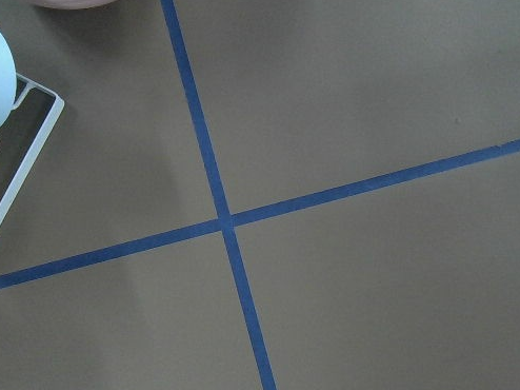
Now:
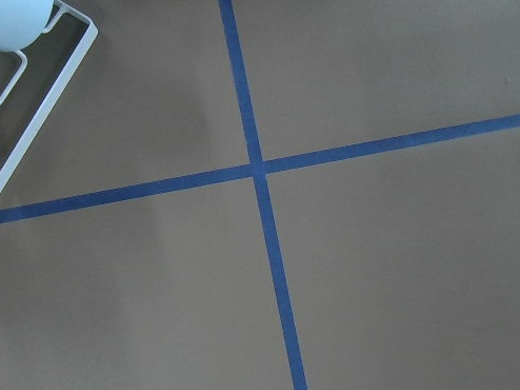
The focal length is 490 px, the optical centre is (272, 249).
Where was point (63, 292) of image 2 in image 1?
[45, 356]
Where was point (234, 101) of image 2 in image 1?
[198, 160]
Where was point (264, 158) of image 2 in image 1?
[231, 212]
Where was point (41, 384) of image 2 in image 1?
out of view
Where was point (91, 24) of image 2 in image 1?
[57, 98]
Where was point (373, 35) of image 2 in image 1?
[326, 88]
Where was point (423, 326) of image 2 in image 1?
[396, 362]
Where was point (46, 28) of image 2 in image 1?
[15, 105]
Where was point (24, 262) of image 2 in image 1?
[6, 330]
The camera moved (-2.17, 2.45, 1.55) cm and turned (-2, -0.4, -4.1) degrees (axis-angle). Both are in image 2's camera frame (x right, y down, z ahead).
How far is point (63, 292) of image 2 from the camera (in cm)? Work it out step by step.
In image 1: (45, 356)
Lens distortion: small
Without the rotation = (45, 356) rotated by (2, 0.4, 4.1) degrees = (44, 322)
Parallax in y = 322 − 292 = 30 px
Pixels from centre = 322 − 249 = 73 px
Depth = (focal length × move down − pixels from centre × move ahead) / parallax = (490 × 2.45 − 73 × 1.55) / 30 = (1200.5 − 113.15) / 30 = 1087.35 / 30 = 36.2 cm
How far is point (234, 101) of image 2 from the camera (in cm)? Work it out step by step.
In image 1: (198, 160)
Lens distortion: small
Without the rotation = (198, 160) rotated by (2, 0.4, 4.1) degrees = (208, 137)
Parallax in y = 137 − 101 = 36 px
Pixels from centre = 137 − 249 = -112 px
Depth = (focal length × move down − pixels from centre × move ahead) / parallax = (490 × 2.45 − (-112) × 1.55) / 36 = (1200.5 − (-173.6)) / 36 = 1374.1 / 36 = 38.2 cm
